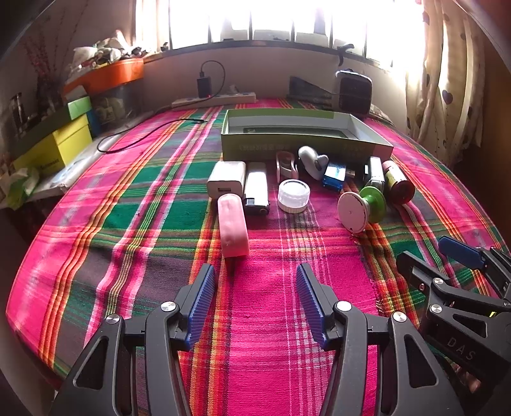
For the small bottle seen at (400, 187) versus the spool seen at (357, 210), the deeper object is the small bottle.
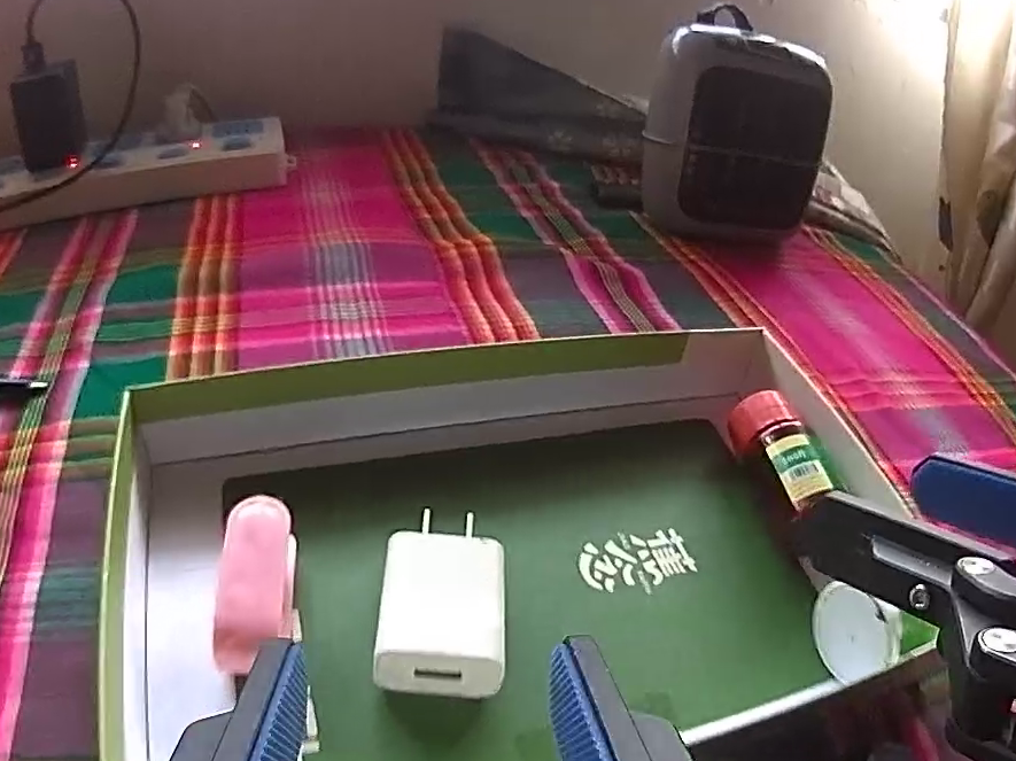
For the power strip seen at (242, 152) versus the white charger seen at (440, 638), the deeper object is the power strip.
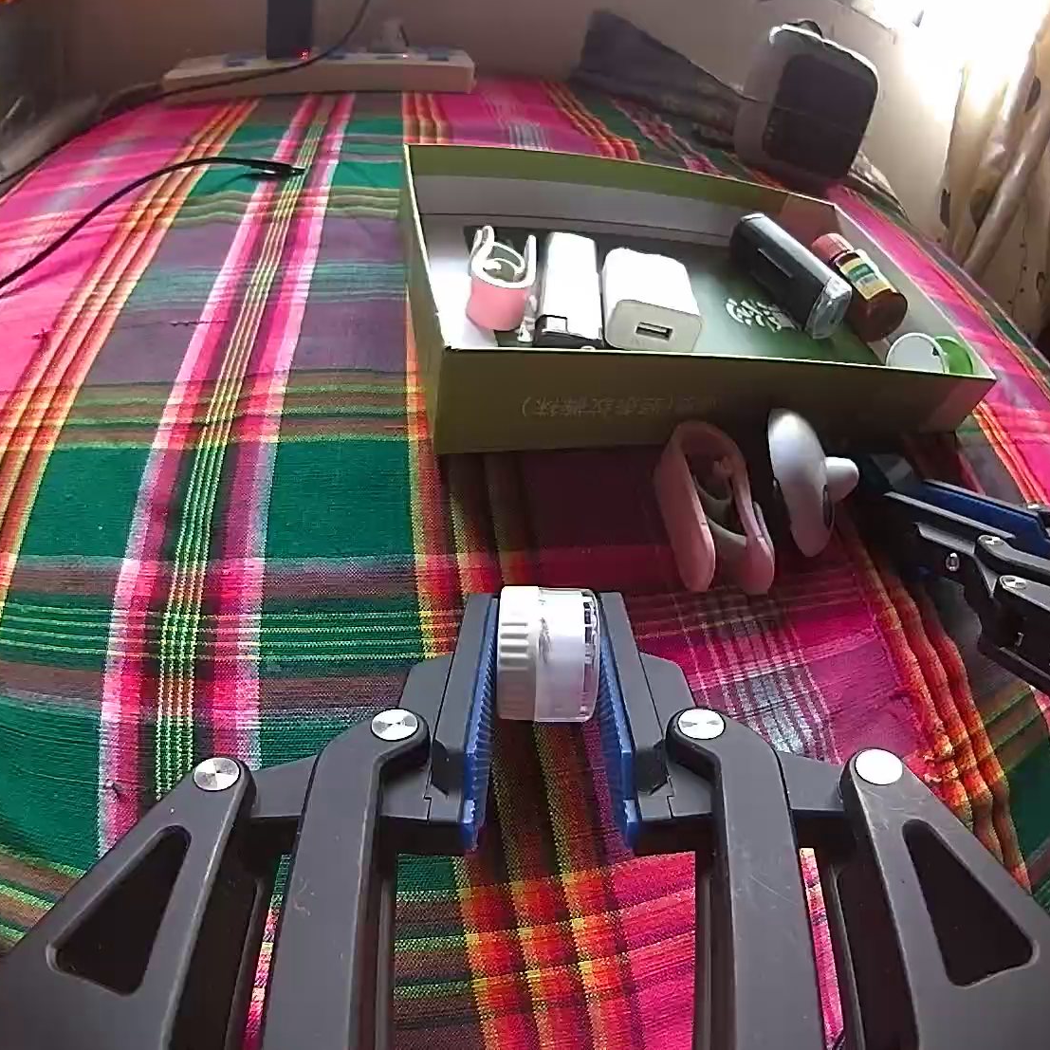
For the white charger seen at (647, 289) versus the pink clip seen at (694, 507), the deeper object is the white charger.
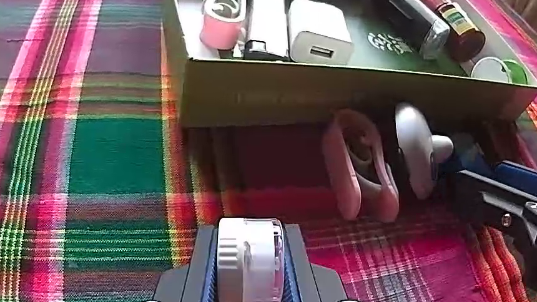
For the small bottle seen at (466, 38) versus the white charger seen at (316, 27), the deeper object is the small bottle.
